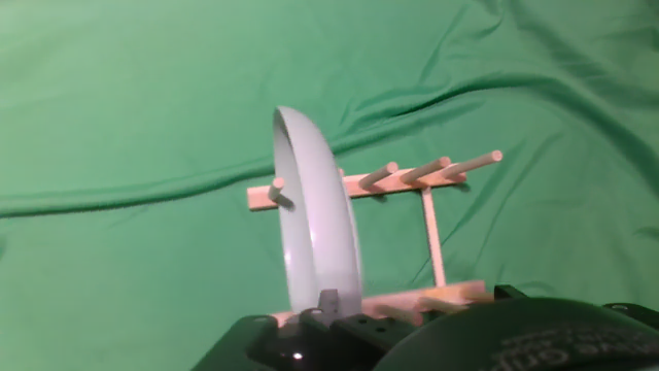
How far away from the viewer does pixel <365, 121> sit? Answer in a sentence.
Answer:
I'd estimate 456 millimetres.
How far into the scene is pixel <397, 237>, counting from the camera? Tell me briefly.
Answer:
Close to 450 millimetres.
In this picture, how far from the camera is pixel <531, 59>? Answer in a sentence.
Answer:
It's 498 millimetres away.
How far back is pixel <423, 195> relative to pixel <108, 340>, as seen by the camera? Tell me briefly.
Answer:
67 millimetres behind.
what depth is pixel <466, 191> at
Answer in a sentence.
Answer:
I'd say 469 millimetres.
